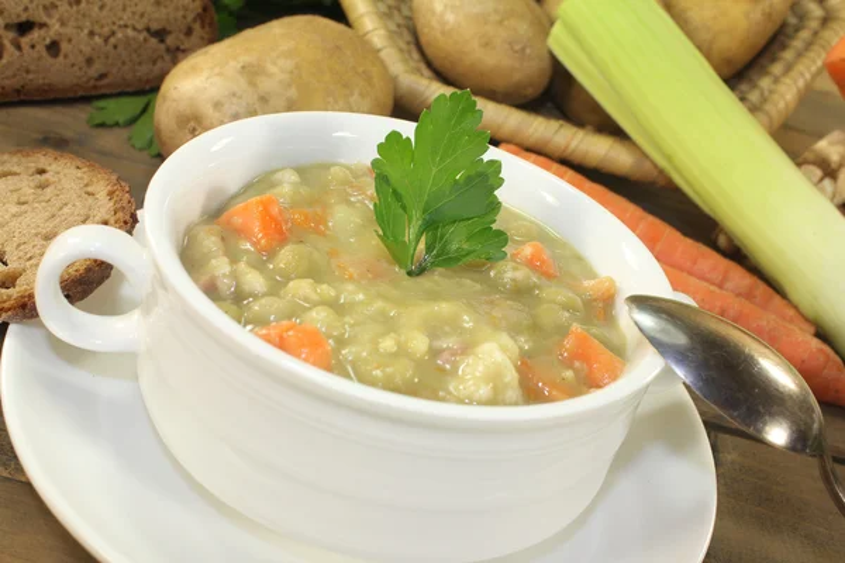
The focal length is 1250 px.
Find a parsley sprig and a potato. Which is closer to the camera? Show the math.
Parsley sprig: at (440, 190), depth ≈ 30.2 cm
Potato: at (271, 78), depth ≈ 42.9 cm
Depths: 30.2 < 42.9
Closer: parsley sprig
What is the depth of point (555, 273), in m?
0.32
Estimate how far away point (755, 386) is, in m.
0.29
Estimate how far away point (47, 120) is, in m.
0.46
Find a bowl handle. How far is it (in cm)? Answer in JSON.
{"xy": [82, 320], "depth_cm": 27.7}
